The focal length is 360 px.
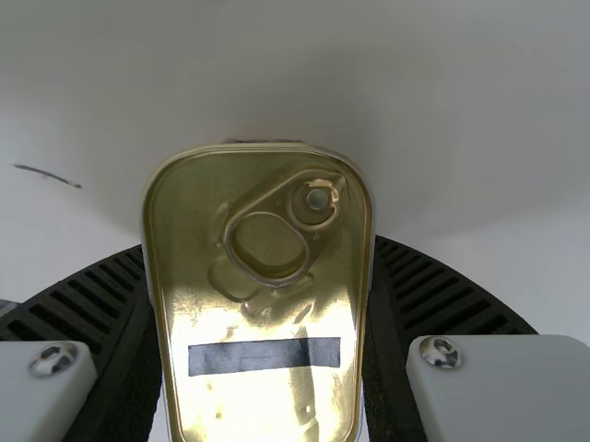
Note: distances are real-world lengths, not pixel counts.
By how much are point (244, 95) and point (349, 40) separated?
0.132 ft

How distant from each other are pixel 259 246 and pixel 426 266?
0.147 feet

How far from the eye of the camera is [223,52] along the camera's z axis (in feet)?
0.396

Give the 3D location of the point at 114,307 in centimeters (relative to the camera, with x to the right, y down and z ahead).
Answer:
(-4.2, 2.0, 8.3)

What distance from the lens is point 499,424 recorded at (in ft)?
0.170

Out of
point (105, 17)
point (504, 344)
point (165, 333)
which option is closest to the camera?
point (504, 344)

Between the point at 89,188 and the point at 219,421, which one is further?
the point at 89,188

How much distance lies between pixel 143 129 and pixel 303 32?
0.065 m

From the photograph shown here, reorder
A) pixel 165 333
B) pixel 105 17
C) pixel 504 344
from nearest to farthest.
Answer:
pixel 504 344 → pixel 165 333 → pixel 105 17

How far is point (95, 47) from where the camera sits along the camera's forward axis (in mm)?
118

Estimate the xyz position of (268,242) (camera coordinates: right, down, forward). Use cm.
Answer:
(-0.6, 0.5, 8.5)

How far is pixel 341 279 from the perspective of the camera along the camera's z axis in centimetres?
8.8

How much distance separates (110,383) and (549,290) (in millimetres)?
170

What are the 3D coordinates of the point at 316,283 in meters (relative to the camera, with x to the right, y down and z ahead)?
(0.005, 0.015, 0.088)

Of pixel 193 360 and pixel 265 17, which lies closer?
pixel 193 360

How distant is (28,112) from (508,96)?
0.556 ft

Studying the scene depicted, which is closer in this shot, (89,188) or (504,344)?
(504,344)

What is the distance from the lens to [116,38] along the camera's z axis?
11.8 cm

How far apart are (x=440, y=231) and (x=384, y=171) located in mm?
34

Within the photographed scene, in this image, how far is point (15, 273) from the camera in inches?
5.54

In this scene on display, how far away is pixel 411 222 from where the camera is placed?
0.468 feet

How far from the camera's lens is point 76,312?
8.1 cm

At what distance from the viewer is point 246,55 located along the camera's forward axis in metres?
0.122
